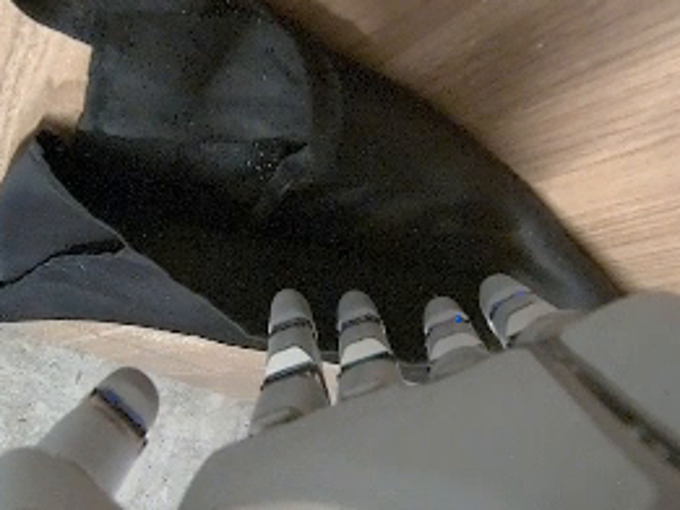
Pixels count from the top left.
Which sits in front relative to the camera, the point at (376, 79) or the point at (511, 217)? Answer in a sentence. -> Of the point at (376, 79) and the point at (511, 217), the one in front from the camera's view is the point at (376, 79).
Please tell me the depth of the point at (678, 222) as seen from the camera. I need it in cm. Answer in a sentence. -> The camera depth at the point at (678, 222) is 23.0 cm.
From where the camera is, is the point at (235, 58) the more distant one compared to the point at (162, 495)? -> No
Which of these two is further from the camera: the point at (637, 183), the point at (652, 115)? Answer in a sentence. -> Of the pair the point at (637, 183) and the point at (652, 115), the one farther out is the point at (637, 183).
